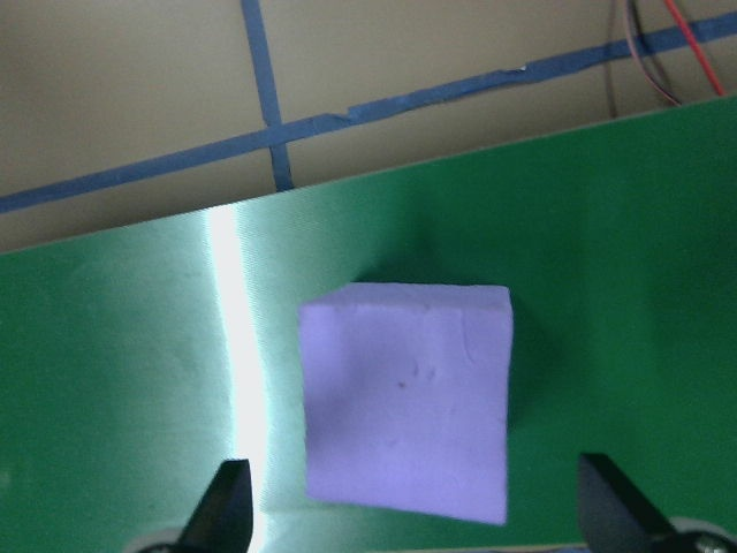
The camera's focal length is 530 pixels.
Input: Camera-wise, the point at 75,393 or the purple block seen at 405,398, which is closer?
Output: purple block seen at 405,398
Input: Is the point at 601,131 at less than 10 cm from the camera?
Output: Nope
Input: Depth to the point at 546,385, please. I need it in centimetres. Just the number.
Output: 19.6
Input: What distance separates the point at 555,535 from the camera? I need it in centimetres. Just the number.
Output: 19.8
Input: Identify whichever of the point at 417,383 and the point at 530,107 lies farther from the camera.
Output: point at 530,107
